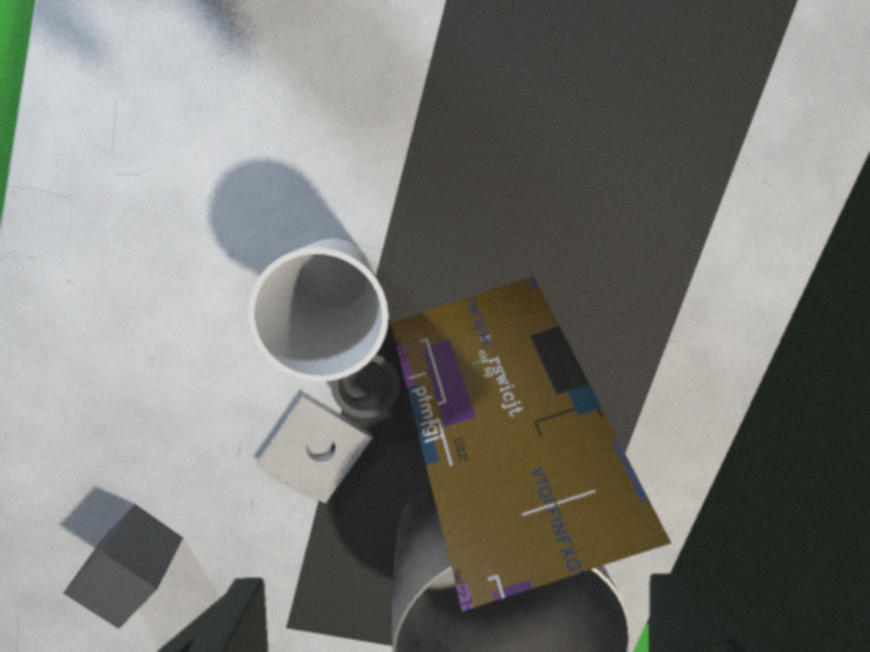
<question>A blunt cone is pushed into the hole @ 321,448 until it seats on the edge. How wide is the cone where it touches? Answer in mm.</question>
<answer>21 millimetres.</answer>
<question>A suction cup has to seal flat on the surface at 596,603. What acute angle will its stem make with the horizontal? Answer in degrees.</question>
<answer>2°.</answer>
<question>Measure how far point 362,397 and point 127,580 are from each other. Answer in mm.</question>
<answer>194 millimetres.</answer>
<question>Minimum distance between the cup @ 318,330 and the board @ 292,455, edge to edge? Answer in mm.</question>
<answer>62 millimetres.</answer>
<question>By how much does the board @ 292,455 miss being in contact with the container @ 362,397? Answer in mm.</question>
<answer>13 millimetres.</answer>
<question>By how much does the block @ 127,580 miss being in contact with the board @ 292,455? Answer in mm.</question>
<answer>86 millimetres.</answer>
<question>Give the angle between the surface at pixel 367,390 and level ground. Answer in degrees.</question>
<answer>0°.</answer>
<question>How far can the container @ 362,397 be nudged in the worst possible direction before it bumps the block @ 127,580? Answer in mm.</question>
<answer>164 millimetres.</answer>
